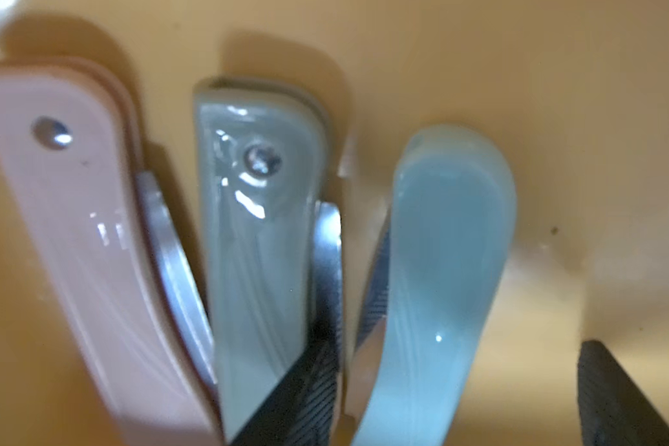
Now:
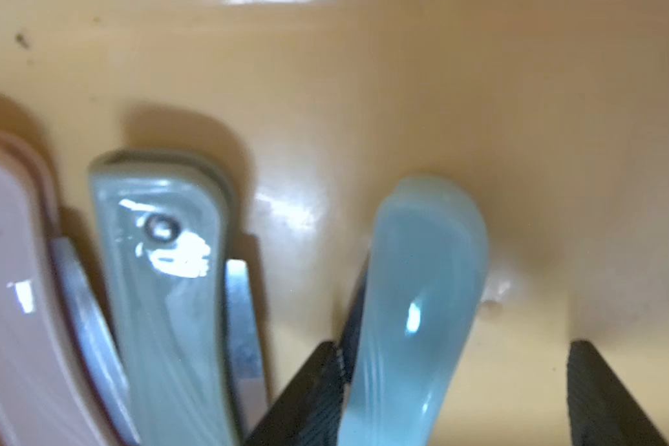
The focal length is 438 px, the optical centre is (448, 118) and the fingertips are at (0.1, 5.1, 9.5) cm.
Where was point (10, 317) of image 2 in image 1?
[97, 251]
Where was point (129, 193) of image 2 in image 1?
[228, 122]
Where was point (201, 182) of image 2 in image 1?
[300, 114]
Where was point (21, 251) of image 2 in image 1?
[108, 183]
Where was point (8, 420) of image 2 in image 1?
[95, 353]
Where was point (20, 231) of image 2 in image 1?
[107, 161]
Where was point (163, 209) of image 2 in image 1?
[262, 140]
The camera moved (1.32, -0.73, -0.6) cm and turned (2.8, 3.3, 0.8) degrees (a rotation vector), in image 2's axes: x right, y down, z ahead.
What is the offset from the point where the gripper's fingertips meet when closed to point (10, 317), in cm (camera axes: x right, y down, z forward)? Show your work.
Match in image 1: (97, 251)
Lens distortion: small
Without the rotation = (97, 251) rotated by (-2.8, -3.3, -0.8) degrees = (49, 288)
Disparity in x = 49 - 10 = 39 px
Pixels from centre = 49 - 448 = -399 px
Depth = (focal length * move right - pixels from centre * move ahead) / disparity = (438 * 1.32 - (-399) * (-0.6)) / 39 = (578.16 - 239.4) / 39 = 338.76 / 39 = 8.7 cm
Right of the camera ~ -8.8 cm
Down from the camera ~ 3.7 cm
From the fingertips = (right, down, depth) - fingertips = (-8.8, 3.7, 8.7) - (0.1, 5.1, 9.5) = (-8.9, -1.4, -0.8) cm
Between the fingers? no
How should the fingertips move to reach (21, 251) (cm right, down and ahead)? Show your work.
Match in image 1: (108, 183)
Lens distortion: small
Without the rotation = (108, 183) rotated by (-2.8, -3.3, -0.8) degrees = (63, 214)
Disparity in x = 63 - 21 = 42 px
Pixels from centre = 63 - 448 = -385 px
Depth = (focal length * move right - pixels from centre * move ahead) / disparity = (438 * 1.32 - (-385) * (-0.6)) / 42 = (578.16 - 231) / 42 = 347.16 / 42 = 8.3 cm
Right of the camera = (x - centre x) * depth / focal length = (21 - 448) * 8.3 / 438 = -8.1 cm
Down from the camera = (y - centre y) * depth / focal length = (251 - 118) * 8.3 / 438 = 2.5 cm
From the fingertips = (right, down, depth) - fingertips = (-8.1, 2.5, 8.3) - (0.1, 5.1, 9.5) = (-8.2, -2.6, -1.2) cm
Between the fingers? no
